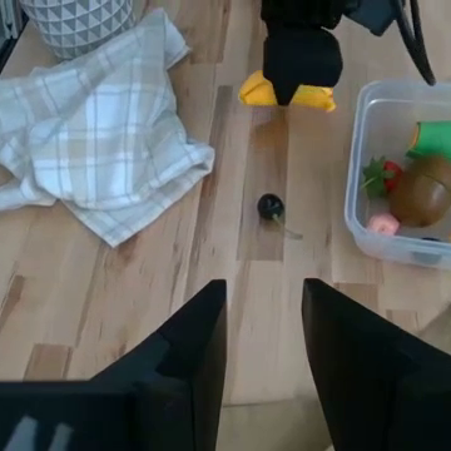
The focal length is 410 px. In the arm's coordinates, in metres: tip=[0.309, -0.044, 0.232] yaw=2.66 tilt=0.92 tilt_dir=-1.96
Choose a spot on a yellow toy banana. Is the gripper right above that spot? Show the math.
Yellow toy banana: at (252, 99)
Going straight down, the gripper lands at: (282, 411)
Error right in the picture ≈ -0.012 m
Error up in the picture ≈ 0.299 m
Picture right, in the arm's axes = (cos(yaw), sin(yaw)) = (cos(2.66), sin(2.66)) = (-0.886, 0.463)
Picture up, in the arm's axes = (-sin(yaw), cos(yaw)) = (-0.463, -0.886)
Move = error right × picture right + error up × picture up = -0.012 × (-0.886, 0.463) + 0.299 × (-0.463, -0.886) = (-0.128, -0.270) m
Target = tip + move = (0.309, -0.044) + (-0.128, -0.270) = (0.181, -0.314) m
Distance to move = √((-0.128)² + (-0.270)²) = 0.299 m
Lined up (within 0.02 m)? 0.299 ≥ 0.02, so no
